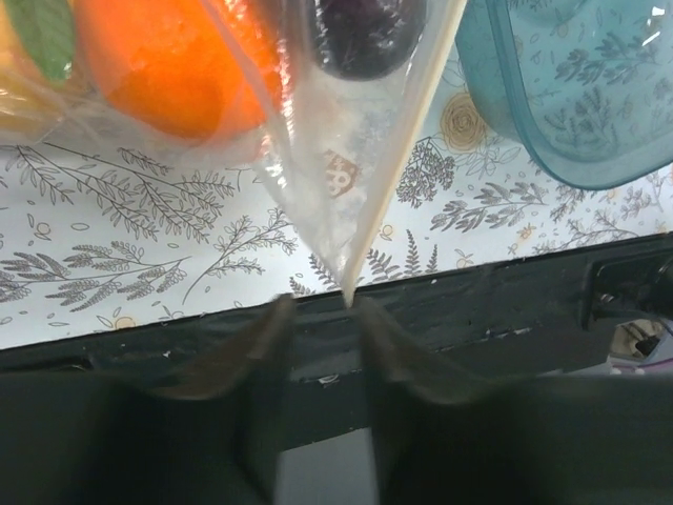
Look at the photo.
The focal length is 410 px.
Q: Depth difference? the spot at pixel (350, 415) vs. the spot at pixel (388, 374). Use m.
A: Looks like 0.239 metres.
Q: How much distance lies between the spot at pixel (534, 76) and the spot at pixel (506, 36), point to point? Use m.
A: Just about 0.124 metres.
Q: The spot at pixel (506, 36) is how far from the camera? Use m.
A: 0.186 metres from the camera.
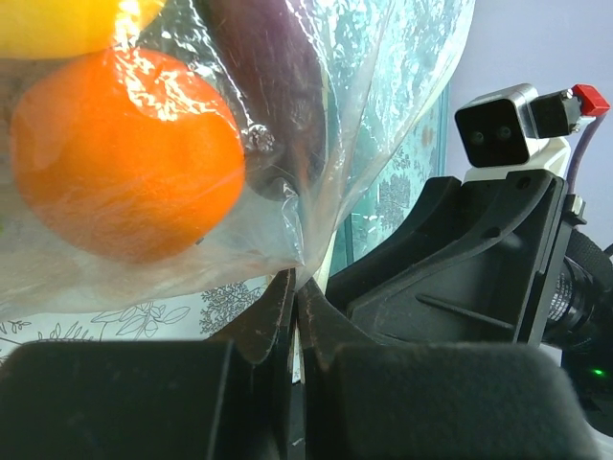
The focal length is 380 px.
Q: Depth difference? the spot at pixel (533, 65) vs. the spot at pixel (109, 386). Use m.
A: Looks like 0.674 metres.
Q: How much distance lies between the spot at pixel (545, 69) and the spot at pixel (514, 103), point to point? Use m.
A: Just about 0.641 metres.
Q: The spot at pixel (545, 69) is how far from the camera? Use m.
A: 0.693 metres from the camera.
